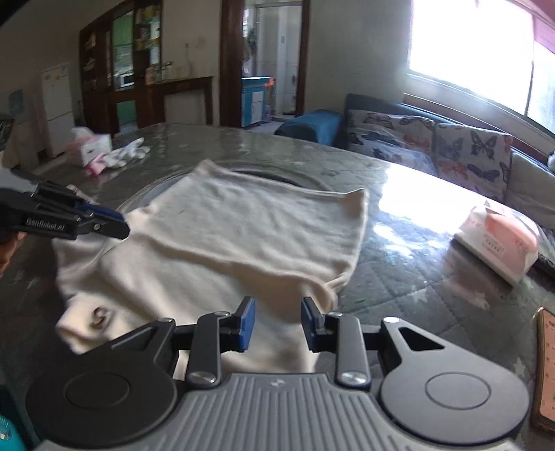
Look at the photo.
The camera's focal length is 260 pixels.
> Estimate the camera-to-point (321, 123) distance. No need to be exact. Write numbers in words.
one hundred thirty-three centimetres
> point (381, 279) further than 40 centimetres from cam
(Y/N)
N
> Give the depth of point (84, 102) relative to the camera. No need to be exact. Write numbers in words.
two hundred ninety-eight centimetres
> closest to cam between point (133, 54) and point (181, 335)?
point (181, 335)
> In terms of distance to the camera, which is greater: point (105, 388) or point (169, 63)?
point (169, 63)
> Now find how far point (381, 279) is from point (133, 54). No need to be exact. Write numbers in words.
three hundred sixty-seven centimetres
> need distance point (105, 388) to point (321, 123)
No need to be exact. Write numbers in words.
one hundred forty-nine centimetres
